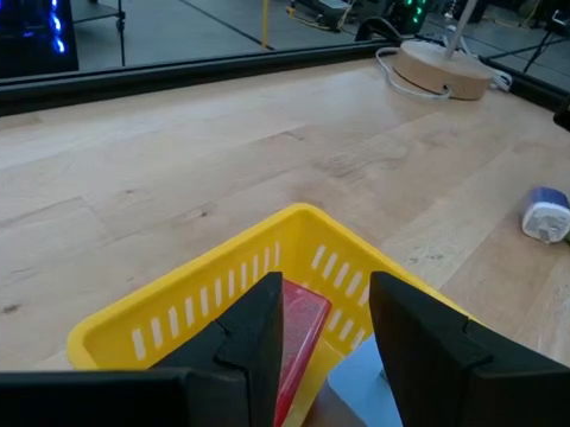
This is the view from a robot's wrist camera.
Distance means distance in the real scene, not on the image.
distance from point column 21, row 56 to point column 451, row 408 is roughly 100.9 inches
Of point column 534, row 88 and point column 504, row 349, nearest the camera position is point column 504, row 349.
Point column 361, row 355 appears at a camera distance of 4.8 inches.
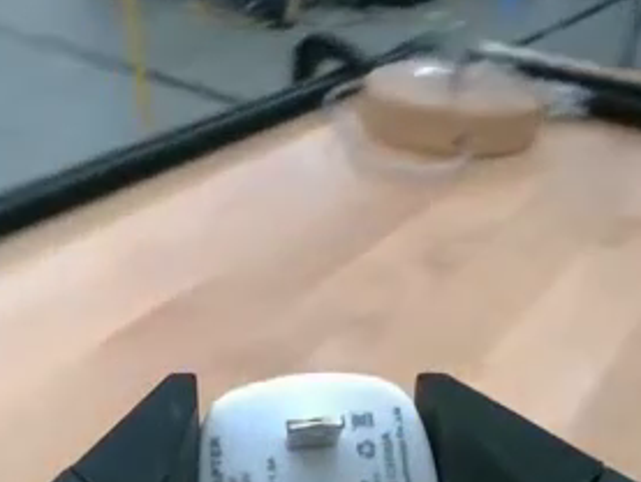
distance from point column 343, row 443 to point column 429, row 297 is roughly 12.1 inches
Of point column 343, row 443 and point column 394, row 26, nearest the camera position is point column 343, row 443.
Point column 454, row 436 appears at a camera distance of 3.5 inches.
